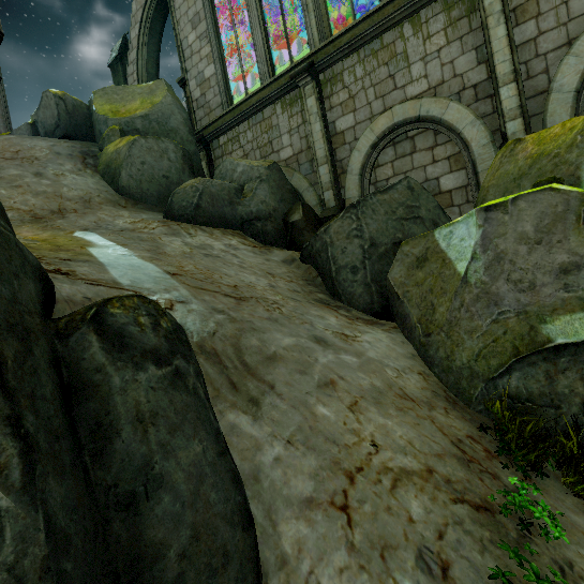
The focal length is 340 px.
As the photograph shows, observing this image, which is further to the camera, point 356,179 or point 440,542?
point 356,179

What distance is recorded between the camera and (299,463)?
106 inches

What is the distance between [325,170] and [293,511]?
9.62 m

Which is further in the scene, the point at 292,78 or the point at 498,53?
the point at 292,78

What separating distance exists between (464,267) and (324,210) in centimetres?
672

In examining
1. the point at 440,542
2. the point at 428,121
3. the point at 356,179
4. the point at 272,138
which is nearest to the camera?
the point at 440,542

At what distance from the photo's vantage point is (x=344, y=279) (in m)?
6.63

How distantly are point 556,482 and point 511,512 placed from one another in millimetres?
807

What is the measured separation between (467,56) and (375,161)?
3132 mm

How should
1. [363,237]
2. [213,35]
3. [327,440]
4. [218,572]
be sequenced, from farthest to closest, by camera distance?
[213,35] > [363,237] > [327,440] > [218,572]

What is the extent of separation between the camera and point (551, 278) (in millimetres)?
3738

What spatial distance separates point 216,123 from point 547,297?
12631mm

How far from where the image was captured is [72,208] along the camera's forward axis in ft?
26.5

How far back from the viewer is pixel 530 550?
2.34m

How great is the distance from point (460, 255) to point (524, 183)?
6.51ft

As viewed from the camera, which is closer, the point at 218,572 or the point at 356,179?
the point at 218,572

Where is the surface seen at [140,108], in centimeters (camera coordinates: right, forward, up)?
(-537, 1239, 654)

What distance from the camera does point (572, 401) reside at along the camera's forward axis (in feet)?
11.6

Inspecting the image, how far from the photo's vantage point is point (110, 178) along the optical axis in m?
9.85

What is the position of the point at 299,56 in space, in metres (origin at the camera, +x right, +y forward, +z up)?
(0.50, 21.53, 14.80)

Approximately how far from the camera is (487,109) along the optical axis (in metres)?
7.99

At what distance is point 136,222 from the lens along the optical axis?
777 centimetres

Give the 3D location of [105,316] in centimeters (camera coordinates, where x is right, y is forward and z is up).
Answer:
(-95, 178, -13)
